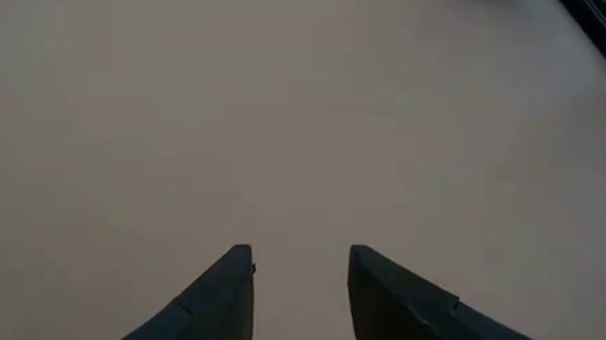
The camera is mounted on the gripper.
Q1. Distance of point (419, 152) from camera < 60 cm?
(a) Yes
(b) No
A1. a

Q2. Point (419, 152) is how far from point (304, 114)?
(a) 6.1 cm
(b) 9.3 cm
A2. b

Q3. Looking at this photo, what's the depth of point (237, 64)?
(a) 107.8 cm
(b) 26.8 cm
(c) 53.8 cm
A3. b

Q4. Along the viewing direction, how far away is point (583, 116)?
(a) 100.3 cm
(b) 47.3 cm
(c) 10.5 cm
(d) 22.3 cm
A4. b

